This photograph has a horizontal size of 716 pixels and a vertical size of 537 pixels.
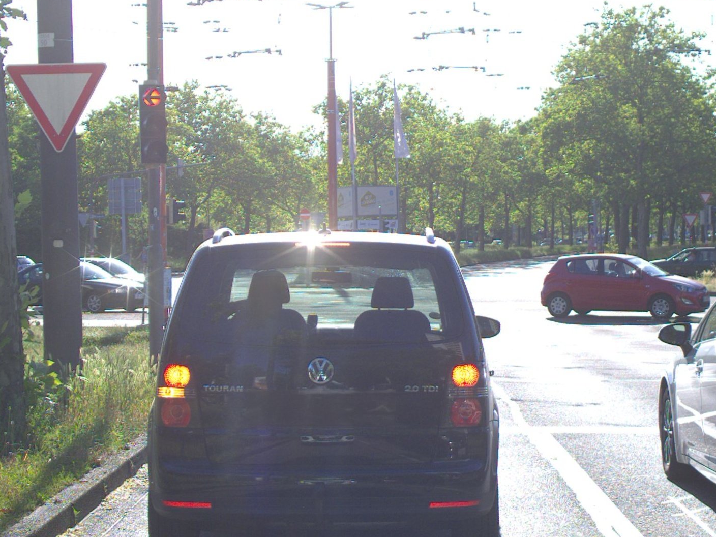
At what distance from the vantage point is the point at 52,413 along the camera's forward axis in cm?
1218

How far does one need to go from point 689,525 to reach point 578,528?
0.66 meters

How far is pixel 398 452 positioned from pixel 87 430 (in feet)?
17.8

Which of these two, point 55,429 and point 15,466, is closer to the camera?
point 15,466

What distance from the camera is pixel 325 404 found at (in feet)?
26.3

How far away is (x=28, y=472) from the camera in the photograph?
10464 mm

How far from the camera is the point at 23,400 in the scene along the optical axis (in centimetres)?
1256

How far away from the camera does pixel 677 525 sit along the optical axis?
9.79 meters

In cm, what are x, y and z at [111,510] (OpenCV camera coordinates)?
(-147, 143, 1038)

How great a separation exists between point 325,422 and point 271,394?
28 centimetres

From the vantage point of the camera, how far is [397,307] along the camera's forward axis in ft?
26.7

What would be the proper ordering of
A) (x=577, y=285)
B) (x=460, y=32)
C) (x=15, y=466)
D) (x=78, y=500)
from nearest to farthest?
(x=78, y=500), (x=15, y=466), (x=460, y=32), (x=577, y=285)

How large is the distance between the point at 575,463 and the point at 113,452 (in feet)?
11.0

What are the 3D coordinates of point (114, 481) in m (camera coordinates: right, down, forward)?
(-1.50, 1.30, 10.75)

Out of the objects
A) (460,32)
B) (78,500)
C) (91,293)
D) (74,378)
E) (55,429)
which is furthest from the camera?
(91,293)

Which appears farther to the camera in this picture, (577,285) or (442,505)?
(577,285)

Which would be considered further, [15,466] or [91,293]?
[91,293]

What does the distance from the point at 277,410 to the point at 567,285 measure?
3393 centimetres

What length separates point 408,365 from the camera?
26.4 ft

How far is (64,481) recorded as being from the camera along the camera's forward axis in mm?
10522

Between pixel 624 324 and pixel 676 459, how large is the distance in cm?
2567

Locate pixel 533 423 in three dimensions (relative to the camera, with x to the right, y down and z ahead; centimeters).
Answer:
(158, 138, 1558)

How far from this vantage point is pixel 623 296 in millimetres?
40490
